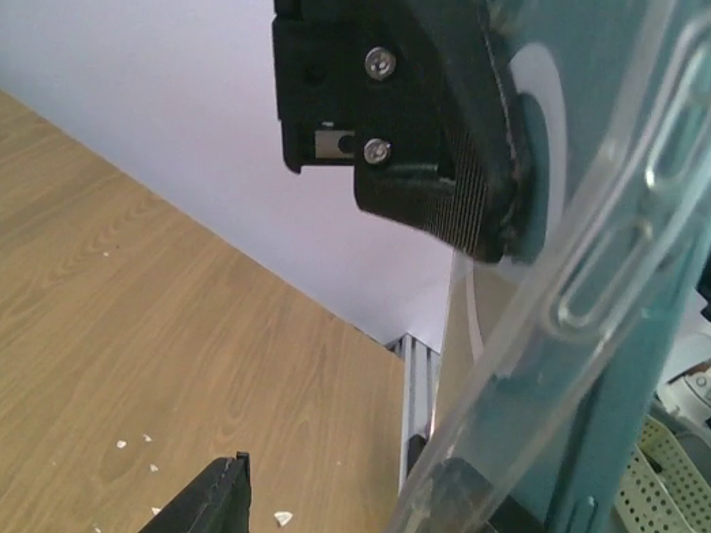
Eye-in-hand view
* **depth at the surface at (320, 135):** 15.8 cm
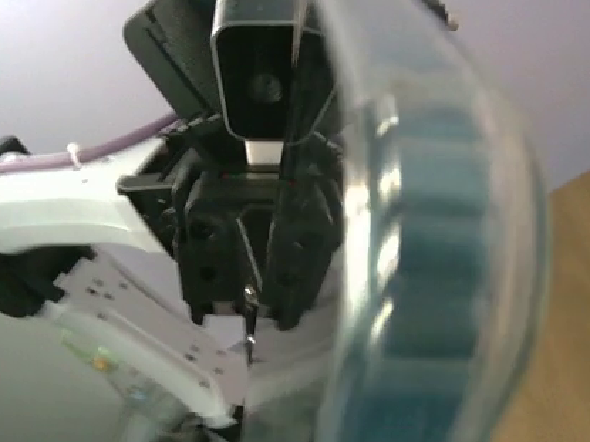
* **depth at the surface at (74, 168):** 37.0 cm
